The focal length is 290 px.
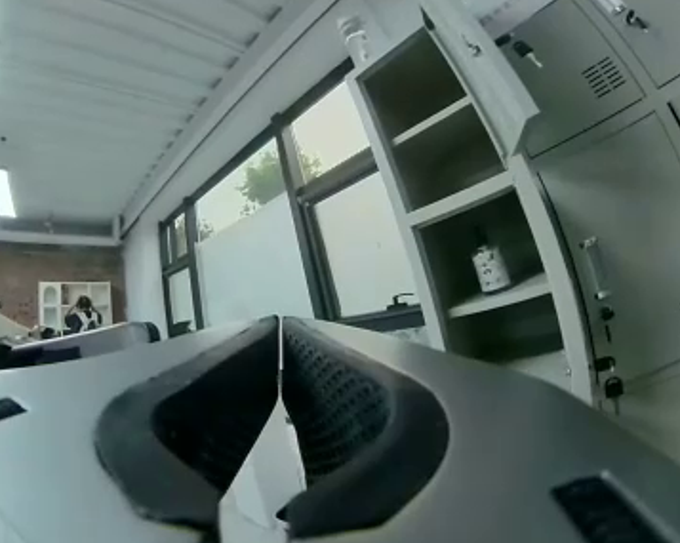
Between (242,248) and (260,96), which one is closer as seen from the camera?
(260,96)

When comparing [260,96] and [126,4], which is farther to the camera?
[260,96]

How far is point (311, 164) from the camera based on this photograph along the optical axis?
5.950 ft

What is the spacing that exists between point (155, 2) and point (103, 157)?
1.83m

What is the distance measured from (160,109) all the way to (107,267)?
10.088 feet

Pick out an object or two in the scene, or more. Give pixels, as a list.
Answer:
- top door (465, 61)

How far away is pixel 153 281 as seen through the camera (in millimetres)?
3391

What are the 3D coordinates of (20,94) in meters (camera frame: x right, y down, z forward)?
(-2.227, -1.070, 0.991)

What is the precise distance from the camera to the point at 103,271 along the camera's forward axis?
3534 millimetres

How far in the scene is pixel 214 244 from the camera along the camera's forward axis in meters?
2.67

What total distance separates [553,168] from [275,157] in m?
1.93

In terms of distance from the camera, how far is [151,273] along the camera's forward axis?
11.118 ft

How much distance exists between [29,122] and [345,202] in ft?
8.48

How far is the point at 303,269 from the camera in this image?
181.4cm

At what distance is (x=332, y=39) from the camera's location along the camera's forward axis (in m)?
1.31

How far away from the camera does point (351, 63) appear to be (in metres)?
1.49

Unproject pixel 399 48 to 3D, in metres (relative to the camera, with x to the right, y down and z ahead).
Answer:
(0.181, -0.563, 0.611)

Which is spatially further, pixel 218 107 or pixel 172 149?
pixel 172 149
